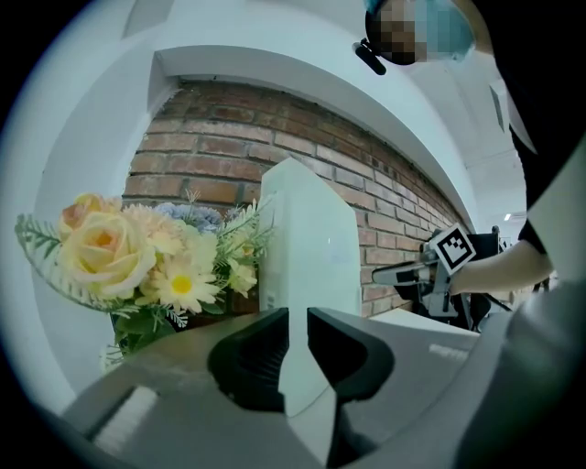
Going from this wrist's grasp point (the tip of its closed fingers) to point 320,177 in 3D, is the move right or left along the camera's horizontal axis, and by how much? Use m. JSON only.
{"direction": "right", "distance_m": 0.059}

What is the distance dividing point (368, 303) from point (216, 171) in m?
0.556

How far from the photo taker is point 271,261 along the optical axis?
5.50 inches

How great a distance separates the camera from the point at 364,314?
0.383 m

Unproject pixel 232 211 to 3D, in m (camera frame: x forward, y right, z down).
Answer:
(0.247, -0.122, -0.050)

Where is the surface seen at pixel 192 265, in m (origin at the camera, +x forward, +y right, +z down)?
(0.065, -0.057, 0.015)

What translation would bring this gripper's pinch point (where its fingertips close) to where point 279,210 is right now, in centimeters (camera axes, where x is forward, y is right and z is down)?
(3.3, -2.5, -8.2)

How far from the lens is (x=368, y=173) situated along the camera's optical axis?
0.422m

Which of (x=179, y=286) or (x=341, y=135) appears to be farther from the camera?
(x=341, y=135)

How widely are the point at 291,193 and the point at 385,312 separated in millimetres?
543

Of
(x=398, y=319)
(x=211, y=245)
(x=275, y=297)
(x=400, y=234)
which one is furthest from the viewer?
(x=400, y=234)

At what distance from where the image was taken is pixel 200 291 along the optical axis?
0.206 feet

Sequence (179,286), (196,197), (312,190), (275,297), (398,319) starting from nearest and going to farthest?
(179,286), (275,297), (312,190), (196,197), (398,319)

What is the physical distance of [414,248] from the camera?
1.664 ft

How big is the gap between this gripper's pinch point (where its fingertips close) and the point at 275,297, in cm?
4.3

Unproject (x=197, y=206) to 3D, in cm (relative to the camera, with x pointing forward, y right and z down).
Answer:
(24.6, -20.3, -6.3)

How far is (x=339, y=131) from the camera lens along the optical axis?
390 millimetres

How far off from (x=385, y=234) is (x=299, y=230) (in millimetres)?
421

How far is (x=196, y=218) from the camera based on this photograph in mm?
170

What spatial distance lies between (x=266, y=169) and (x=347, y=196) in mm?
235

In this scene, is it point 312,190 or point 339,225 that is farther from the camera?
point 339,225

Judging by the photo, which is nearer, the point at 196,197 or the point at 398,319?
the point at 196,197

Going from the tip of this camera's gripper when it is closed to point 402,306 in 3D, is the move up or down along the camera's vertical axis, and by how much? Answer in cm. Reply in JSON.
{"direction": "down", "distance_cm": 24.1}

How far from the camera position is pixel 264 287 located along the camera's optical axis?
0.471 ft

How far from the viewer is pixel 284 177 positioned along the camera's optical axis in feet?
0.477

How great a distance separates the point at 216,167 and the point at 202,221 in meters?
0.163

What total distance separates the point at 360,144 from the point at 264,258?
20.78 inches
